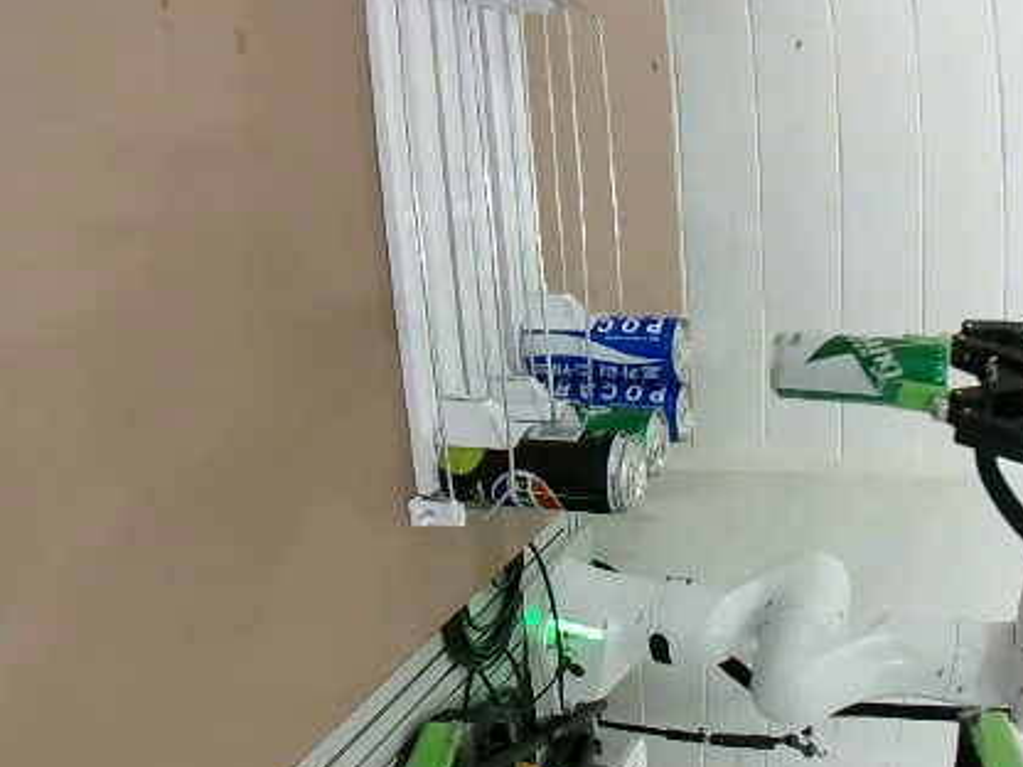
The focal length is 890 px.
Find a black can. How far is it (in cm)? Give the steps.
Position in the image: (569, 470)
Edges: (445, 466), (644, 473)
Span in the image = √((644 - 445)² + (473 - 466)²) = 199 px
True span ≈ 13.3 cm
Distance = focal length × true span / span in the image = 890 × 13.3 / 199 = 59.5 cm
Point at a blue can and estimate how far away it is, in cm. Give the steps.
Position in the image: (633, 347)
Edges: (522, 349), (689, 349)
Span in the image = 689 - 522 = 167 px
True span ≈ 13.7 cm
Distance = focal length × true span / span in the image = 890 × 13.7 / 167 = 73.0 cm
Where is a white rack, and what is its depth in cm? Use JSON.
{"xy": [466, 35], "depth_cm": 60.5}
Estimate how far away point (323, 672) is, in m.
0.52
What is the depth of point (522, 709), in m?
1.09
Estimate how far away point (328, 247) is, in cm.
49.5
